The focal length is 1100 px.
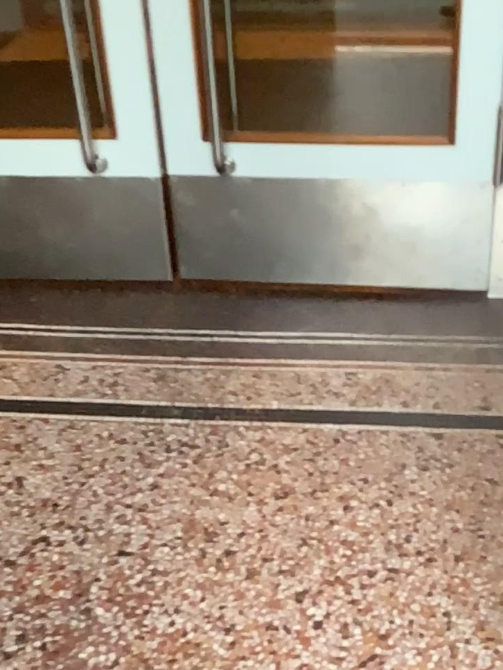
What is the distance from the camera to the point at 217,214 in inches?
115

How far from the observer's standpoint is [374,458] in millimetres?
2302

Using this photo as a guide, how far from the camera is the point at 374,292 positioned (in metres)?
2.91

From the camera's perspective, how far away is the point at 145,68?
9.00 feet

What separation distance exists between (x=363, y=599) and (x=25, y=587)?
622 millimetres

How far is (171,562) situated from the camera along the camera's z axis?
2060 mm

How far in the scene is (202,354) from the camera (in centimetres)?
270

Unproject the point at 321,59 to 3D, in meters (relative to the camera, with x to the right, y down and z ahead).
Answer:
(0.30, -1.16, 4.66)

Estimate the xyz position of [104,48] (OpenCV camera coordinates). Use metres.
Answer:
(-0.35, -0.69, 2.71)

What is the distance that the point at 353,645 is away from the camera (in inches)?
72.8

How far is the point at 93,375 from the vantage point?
2.64 meters

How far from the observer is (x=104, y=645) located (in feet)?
6.20

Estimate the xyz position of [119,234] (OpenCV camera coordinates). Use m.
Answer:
(-0.35, -0.27, 2.97)
